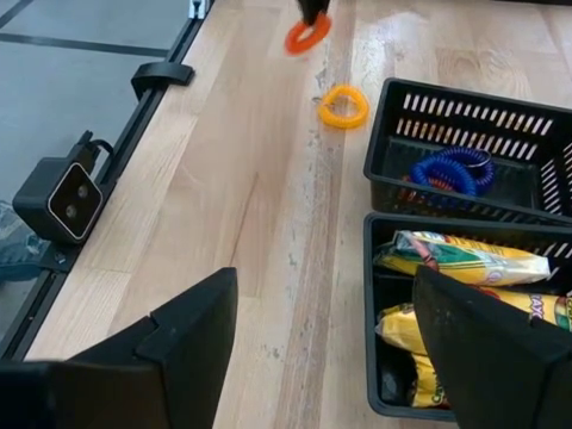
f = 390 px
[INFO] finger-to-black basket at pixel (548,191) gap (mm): 278
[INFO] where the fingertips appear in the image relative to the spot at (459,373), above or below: above
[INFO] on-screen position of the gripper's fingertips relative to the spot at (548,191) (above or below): below
